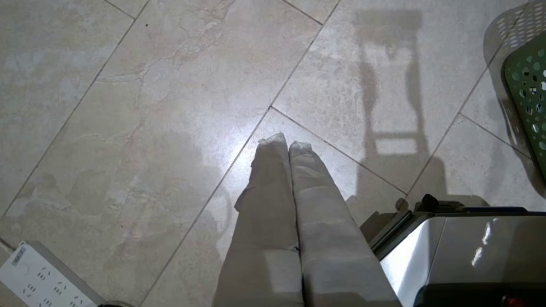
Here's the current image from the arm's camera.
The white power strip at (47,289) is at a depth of 65 centimetres.
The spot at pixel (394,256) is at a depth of 47 centimetres.
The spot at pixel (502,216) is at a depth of 49 centimetres.
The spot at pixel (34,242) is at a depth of 68 centimetres.
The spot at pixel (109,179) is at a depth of 70 centimetres.
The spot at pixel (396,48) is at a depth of 76 centimetres.
